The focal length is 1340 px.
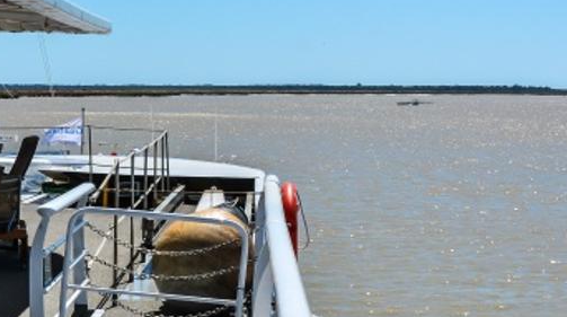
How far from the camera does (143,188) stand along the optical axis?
17.2 meters

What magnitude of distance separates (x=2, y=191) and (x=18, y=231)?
0.45m

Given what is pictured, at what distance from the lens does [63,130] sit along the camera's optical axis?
72.7ft

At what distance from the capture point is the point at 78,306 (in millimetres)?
8910

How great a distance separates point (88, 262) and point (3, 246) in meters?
5.14

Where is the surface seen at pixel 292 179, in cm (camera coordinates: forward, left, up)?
(4709, -30, -75)

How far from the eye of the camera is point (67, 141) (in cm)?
2225

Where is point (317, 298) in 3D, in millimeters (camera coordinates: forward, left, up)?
(19094, -477, -1980)

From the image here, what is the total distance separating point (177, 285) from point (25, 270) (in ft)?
6.90

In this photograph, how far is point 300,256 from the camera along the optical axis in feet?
79.3

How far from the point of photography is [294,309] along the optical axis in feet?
7.91

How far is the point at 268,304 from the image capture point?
4.49 m

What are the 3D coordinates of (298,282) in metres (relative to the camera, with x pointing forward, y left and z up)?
(2.79, -0.03, -0.26)

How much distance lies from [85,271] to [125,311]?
7.05ft

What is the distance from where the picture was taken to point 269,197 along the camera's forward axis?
4.99 m

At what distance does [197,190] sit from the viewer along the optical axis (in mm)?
19551
